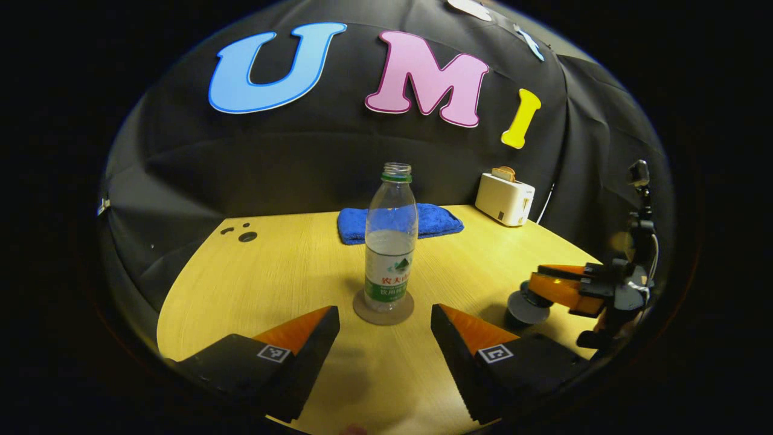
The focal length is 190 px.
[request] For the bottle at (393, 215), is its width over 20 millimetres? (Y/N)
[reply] Y
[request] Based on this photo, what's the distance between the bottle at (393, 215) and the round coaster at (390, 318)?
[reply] 18.2 centimetres
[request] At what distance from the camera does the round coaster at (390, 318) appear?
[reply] 25.7 centimetres
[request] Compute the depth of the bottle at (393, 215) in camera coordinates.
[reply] 20.3 centimetres
